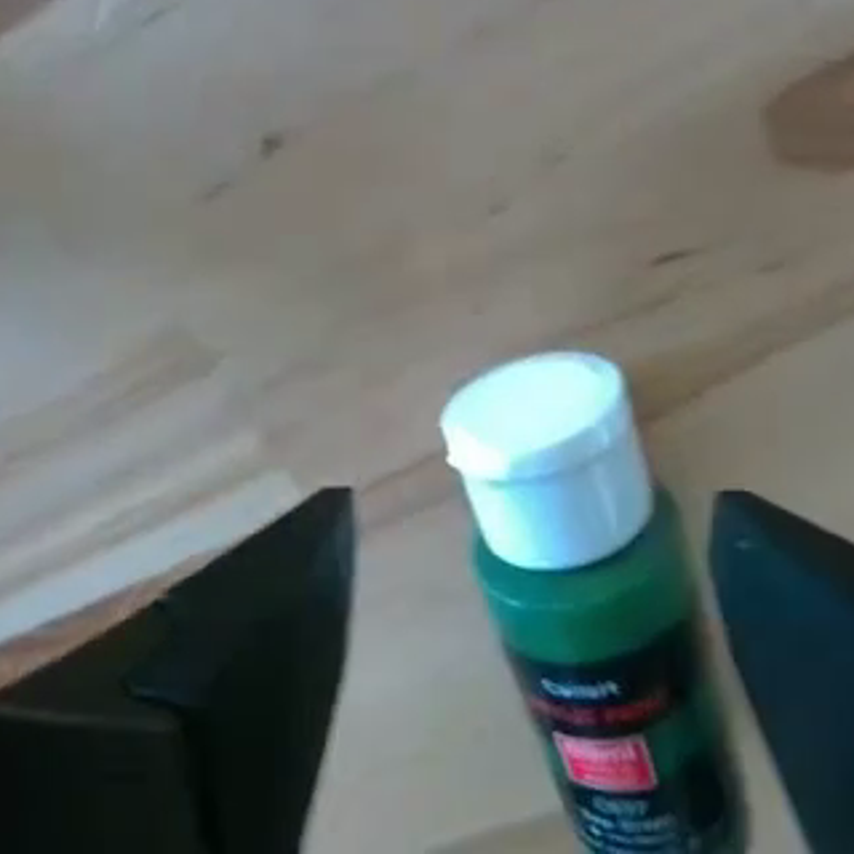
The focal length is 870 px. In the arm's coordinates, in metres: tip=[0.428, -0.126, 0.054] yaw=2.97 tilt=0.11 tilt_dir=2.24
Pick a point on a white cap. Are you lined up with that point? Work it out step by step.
White cap: pixel (543, 449)
Going straight down, the gripper lands at: (517, 485)
Gap right in the image ≈ 0.004 m
Gap up in the image ≈ 0.006 m
Image right, in the arm's axes = (cos(yaw), sin(yaw)) = (cos(2.97), sin(2.97)) = (-0.985, 0.171)
Image up, in the arm's axes = (-sin(yaw), cos(yaw)) = (-0.171, -0.985)
Move = gap right * image right + gap up * image up = 0.004 * (-0.985, 0.171) + 0.006 * (-0.171, -0.985) = (-0.005, -0.005) m
Goal = tip + move = (0.428, -0.126) + (-0.005, -0.005) = (0.423, -0.131) m
Length of the move = sqrt((-0.005)^2 + (-0.005)^2) = 0.007 m
Lined up (within 0.02 m)? 0.007 < 0.02, so yes
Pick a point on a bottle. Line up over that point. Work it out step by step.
Bottle: pixel (593, 655)
Going straight down, the gripper lands at: (517, 485)
Gap right in the image ≈ 0.012 m
Gap up in the image ≈ -0.026 m
Image right, in the arm's axes = (cos(yaw), sin(yaw)) = (cos(2.97), sin(2.97)) = (-0.985, 0.171)
Image up, in the arm's axes = (-sin(yaw), cos(yaw)) = (-0.171, -0.985)
Move = gap right * image right + gap up * image up = 0.012 * (-0.985, 0.171) + (-0.026) * (-0.171, -0.985) = (-0.007, 0.028) m
Goal = tip + move = (0.428, -0.126) + (-0.007, 0.028) = (0.421, -0.098) m
Length of the move = sqrt((-0.007)^2 + 0.028^2) = 0.029 m
Lined up before the move (within 0.02 m)? 0.029 >= 0.02, so no
